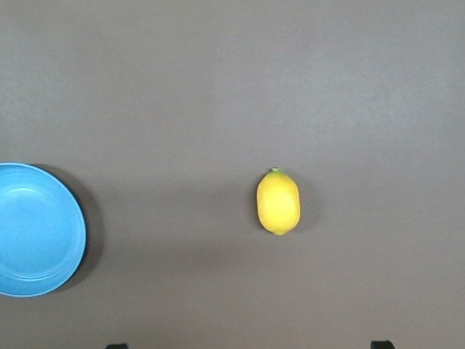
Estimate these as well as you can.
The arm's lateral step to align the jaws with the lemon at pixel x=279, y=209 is 0.016 m right.
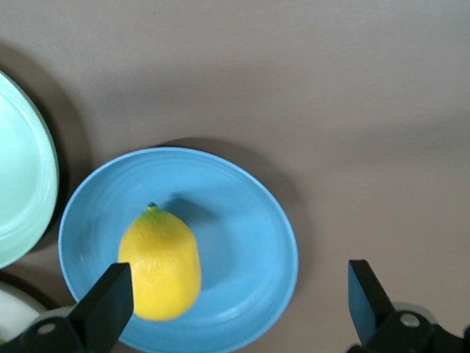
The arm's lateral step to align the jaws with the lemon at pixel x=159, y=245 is 0.066 m left.
